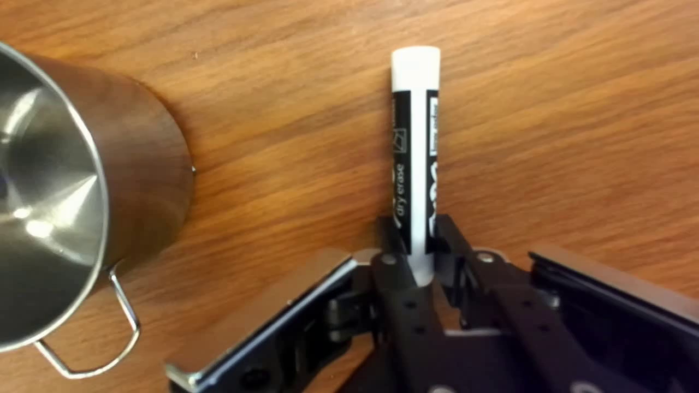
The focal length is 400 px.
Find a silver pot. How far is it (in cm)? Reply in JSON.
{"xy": [81, 221], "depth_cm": 18.7}
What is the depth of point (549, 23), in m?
0.164
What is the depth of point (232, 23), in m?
0.169
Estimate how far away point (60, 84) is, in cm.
11.6
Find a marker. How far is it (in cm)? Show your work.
Location: (413, 59)
Edge pixels: (393, 166), (436, 166)
Apparent span = 436 − 393 = 43 px
Physical span ≈ 1.6 cm
Distance = focal length × physical span ÷ apparent span = 400 × 1.6 ÷ 43 = 14.9 cm
